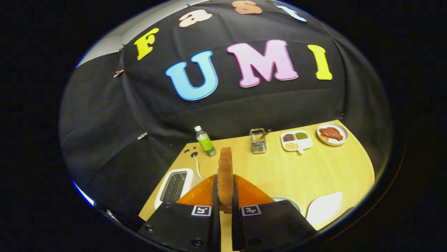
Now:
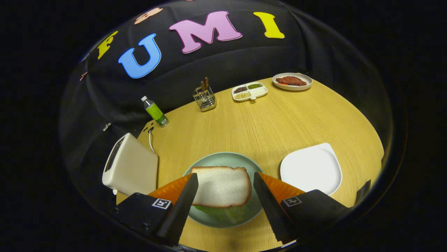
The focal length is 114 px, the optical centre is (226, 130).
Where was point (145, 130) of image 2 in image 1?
[187, 151]
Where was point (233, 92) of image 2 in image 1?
[282, 139]
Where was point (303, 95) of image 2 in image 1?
[338, 150]
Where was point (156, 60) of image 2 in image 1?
[212, 86]
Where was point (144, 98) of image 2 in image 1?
[198, 128]
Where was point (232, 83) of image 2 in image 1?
[280, 124]
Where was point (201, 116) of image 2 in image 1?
[252, 158]
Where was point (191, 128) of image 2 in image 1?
[244, 168]
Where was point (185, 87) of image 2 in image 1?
[236, 121]
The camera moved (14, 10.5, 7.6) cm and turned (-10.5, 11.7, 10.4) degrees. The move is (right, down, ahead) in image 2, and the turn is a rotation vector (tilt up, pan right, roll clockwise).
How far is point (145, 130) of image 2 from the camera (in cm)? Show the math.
In image 1: (187, 151)
Lens distortion: too large to triangulate
Depth: about 64.9 cm
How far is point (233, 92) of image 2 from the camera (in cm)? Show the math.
In image 1: (282, 139)
Lens distortion: too large to triangulate
Depth: about 51.9 cm
